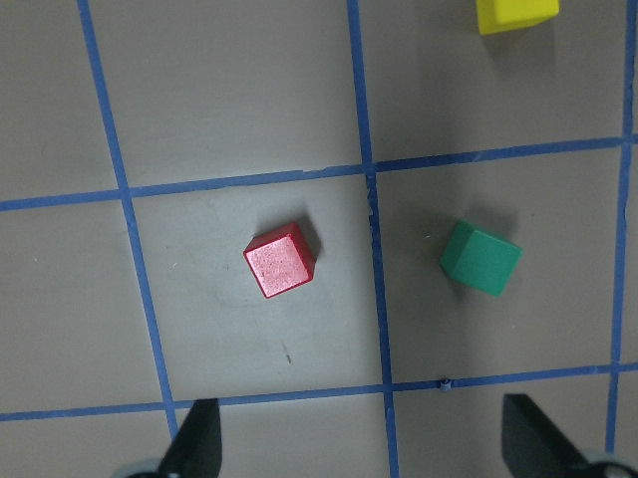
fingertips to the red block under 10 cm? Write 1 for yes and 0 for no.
0
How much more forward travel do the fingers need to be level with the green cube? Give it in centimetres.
26.0 cm
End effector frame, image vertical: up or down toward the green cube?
up
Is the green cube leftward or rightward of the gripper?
right
